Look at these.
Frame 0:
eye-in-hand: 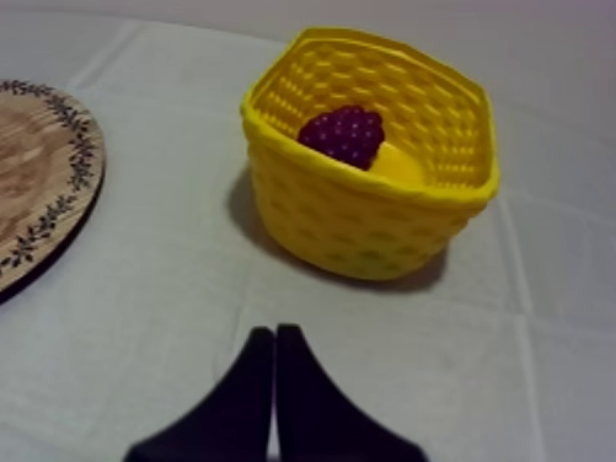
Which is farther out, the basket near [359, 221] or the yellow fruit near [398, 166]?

Probably the yellow fruit.

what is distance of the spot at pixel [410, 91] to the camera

Looks like 17.1 inches.

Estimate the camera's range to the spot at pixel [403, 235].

11.8 inches.

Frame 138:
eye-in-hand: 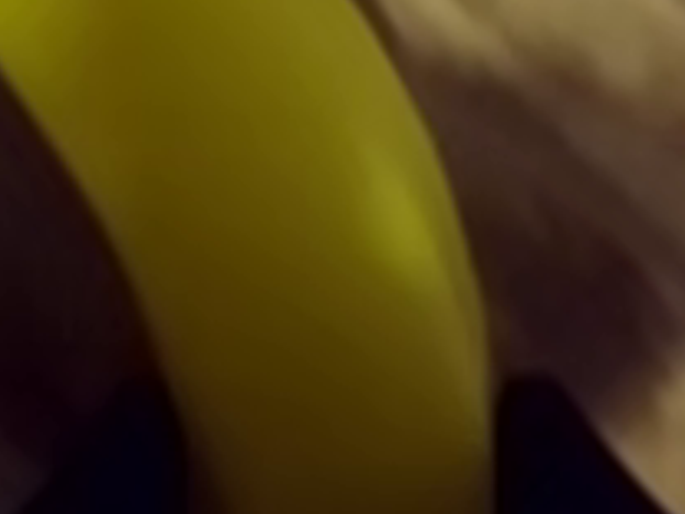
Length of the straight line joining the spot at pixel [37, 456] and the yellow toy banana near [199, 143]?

Straight line: 2.2 inches.

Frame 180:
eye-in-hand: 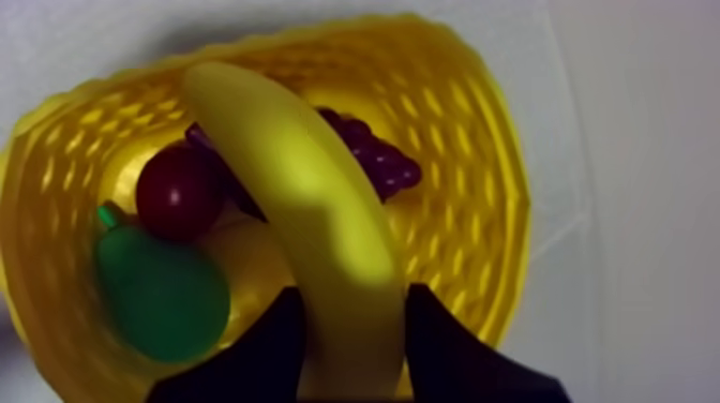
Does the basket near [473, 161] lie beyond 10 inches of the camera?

no

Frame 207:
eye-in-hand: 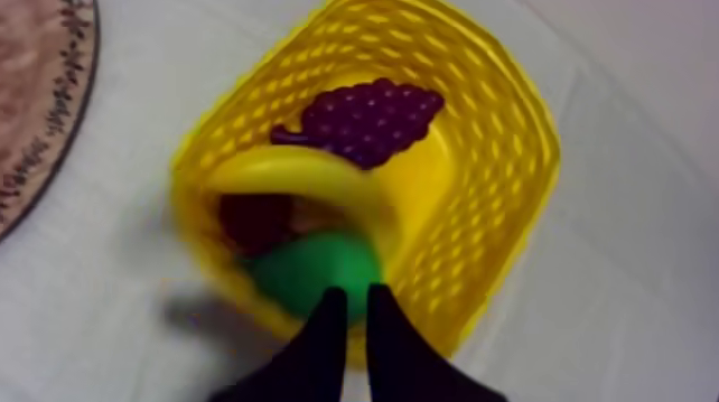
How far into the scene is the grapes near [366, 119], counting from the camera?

Roughly 11.4 inches from the viewpoint.

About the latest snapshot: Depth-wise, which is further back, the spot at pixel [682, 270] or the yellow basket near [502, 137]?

The spot at pixel [682, 270] is more distant.

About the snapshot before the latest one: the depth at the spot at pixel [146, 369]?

It's roughly 6.5 inches from the lens.

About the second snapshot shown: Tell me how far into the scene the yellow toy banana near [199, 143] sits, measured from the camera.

Its depth is about 4.4 inches.

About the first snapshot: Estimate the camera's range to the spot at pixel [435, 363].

Maybe 12.1 inches.

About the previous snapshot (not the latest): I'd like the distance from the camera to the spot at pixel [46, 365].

Roughly 4.5 inches.

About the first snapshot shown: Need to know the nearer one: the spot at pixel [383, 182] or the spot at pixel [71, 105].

The spot at pixel [383, 182] is in front.

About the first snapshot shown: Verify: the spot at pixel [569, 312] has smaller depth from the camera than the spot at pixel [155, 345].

no

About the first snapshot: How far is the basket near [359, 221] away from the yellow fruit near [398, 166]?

approx 6.8 inches

